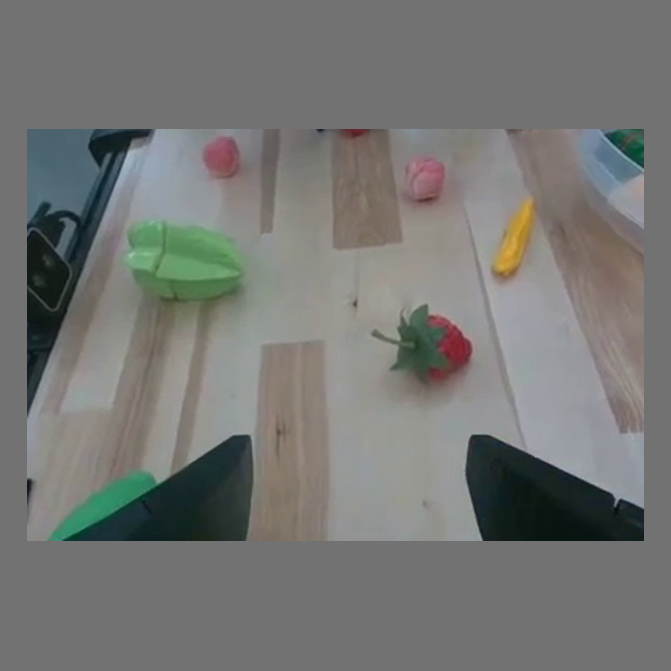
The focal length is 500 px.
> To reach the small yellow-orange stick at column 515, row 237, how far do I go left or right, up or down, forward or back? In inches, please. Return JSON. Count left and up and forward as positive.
{"left_in": -4.4, "up_in": 1.0, "forward_in": 8.5}
